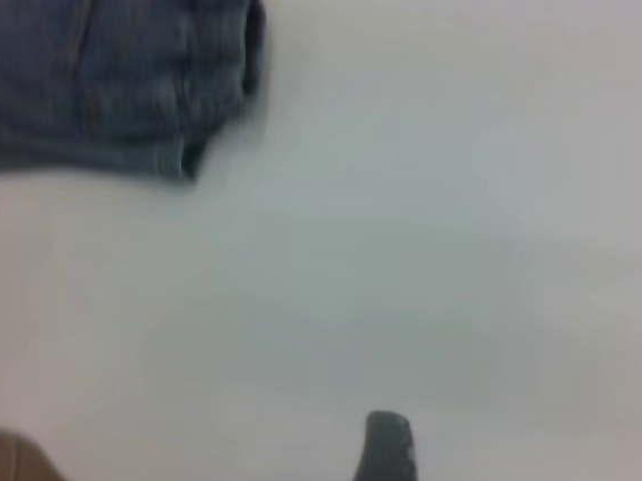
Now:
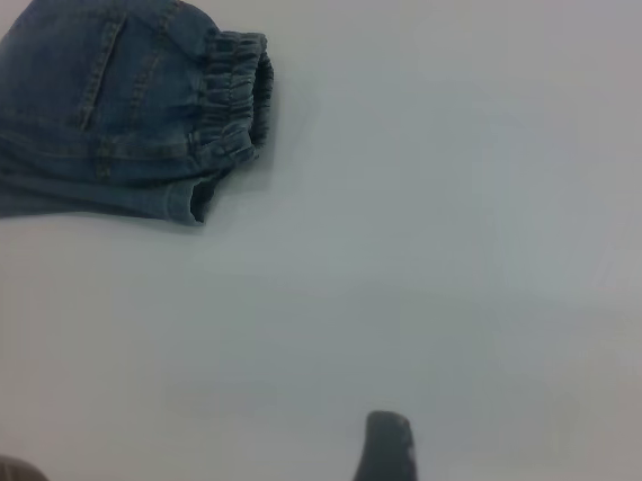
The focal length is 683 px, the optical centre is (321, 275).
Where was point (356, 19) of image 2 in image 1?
out of view
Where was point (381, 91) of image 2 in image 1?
[379, 36]
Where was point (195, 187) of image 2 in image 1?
[185, 143]
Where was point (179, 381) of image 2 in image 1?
[175, 344]
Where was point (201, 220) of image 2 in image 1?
[192, 177]
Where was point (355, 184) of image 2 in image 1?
[352, 137]
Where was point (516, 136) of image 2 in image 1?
[520, 83]
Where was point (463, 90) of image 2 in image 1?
[465, 34]
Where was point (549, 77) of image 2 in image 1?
[556, 18]
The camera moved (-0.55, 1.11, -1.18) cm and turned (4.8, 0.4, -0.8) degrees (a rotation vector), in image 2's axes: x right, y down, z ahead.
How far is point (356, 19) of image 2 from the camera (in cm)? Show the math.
In image 1: out of view, so can't triangulate
Depth ≈ 63.0 cm
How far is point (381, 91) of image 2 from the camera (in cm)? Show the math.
In image 1: (379, 36)
Lens distortion: small
Without the rotation = (379, 36) rotated by (-4.8, -0.4, 0.8) degrees = (376, 99)
Disparity in y = 99 - 91 = 8 px, too small to triangulate
Depth ≈ 58.1 cm
